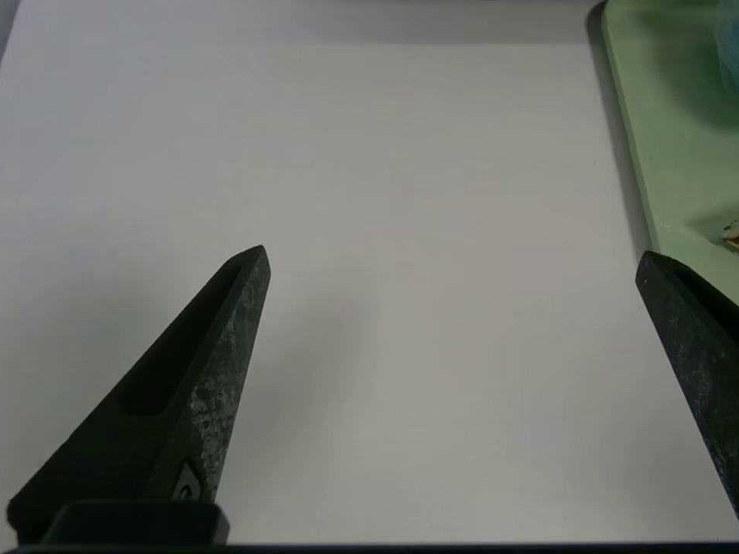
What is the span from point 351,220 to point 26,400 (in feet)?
0.66

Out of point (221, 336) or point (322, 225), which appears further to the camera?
point (322, 225)

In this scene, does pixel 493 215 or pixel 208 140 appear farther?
pixel 208 140

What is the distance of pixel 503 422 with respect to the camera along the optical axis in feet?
0.86

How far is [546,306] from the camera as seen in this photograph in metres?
0.29

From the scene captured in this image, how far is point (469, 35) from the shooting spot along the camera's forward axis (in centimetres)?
36.5

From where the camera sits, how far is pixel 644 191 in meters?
0.30

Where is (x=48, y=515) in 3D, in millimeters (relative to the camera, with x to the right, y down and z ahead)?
(-39, 29, 64)

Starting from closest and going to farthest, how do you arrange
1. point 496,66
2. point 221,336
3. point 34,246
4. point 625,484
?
1. point 221,336
2. point 625,484
3. point 34,246
4. point 496,66

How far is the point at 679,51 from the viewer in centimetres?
35.1

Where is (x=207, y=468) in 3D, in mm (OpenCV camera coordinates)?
(-27, 33, 87)

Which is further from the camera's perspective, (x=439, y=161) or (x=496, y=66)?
(x=496, y=66)

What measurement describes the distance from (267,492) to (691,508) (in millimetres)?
221

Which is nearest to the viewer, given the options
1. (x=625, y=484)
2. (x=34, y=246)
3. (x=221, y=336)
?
(x=221, y=336)

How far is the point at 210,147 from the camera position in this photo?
333 millimetres

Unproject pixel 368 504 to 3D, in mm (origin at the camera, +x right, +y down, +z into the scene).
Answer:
(0, 115, 251)

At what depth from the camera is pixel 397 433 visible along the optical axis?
0.864ft

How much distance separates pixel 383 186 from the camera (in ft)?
1.05

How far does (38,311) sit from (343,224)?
7.04 inches

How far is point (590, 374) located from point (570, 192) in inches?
4.67

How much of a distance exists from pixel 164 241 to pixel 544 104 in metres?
0.27

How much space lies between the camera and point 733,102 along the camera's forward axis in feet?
1.09

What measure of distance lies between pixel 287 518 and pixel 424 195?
0.654 ft
